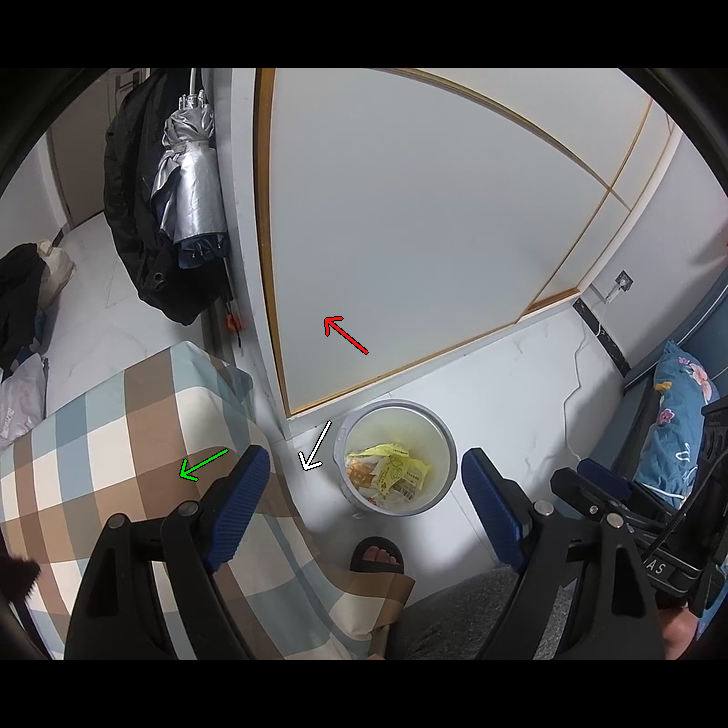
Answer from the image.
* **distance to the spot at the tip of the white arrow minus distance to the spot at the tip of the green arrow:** 0.43m
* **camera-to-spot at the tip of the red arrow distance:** 0.38m
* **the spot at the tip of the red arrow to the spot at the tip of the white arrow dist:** 0.39m
